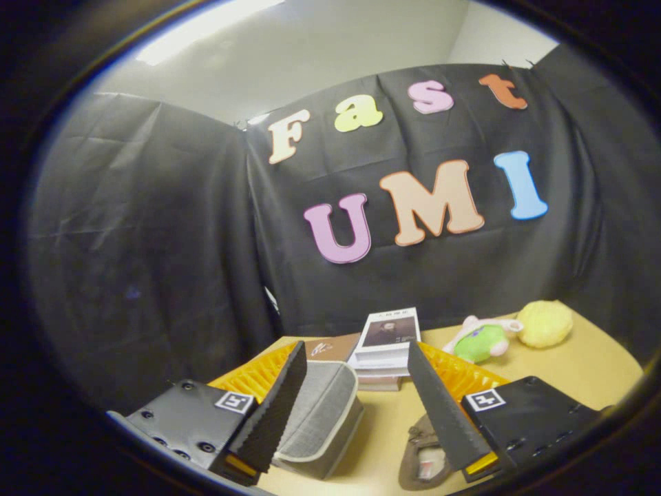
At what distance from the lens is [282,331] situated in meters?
1.188

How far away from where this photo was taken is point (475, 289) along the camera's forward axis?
2.485ft

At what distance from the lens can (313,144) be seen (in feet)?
3.382

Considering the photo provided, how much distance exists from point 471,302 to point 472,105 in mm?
1007

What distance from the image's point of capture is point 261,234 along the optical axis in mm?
1167

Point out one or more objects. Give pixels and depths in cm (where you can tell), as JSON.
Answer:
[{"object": "tan table", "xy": [578, 372]}, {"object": "grey fabric shoe", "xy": [321, 412]}, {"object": "yellow plush ball", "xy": [544, 324], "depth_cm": 34.0}]

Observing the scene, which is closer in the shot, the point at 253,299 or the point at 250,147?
the point at 253,299

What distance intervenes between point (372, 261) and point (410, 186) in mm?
397

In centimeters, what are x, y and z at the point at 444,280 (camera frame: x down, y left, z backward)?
(14.7, -45.5, -81.8)

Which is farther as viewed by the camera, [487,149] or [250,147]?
[250,147]

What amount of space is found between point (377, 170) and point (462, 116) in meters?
0.493

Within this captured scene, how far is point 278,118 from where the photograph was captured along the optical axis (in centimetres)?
112.3

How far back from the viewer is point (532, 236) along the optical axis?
61.7cm

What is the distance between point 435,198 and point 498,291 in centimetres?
50.7

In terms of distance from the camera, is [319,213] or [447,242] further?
[319,213]

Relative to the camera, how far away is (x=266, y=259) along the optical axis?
1167 millimetres

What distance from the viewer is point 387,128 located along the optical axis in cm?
84.9

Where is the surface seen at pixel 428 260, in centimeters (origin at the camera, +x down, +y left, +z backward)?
(5.7, -39.1, -84.2)
